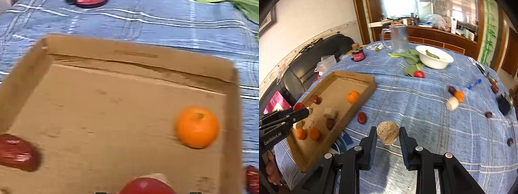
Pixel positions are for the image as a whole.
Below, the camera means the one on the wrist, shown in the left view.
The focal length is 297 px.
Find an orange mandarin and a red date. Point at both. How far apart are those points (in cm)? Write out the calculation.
Orange mandarin: at (197, 128), depth ≈ 23.5 cm
Red date: at (11, 152), depth ≈ 21.1 cm
Difference across the image ≈ 14.6 cm
Depth difference = 23.5 - 21.1 = 2.4 cm
Total distance = √(difference across the image² + depth difference²) = √(14.6² + 2.4²) = 14.8 cm
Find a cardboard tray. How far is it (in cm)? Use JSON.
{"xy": [136, 68], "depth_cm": 30.1}
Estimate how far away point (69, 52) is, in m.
0.300
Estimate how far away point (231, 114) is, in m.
0.258
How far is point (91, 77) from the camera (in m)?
0.304
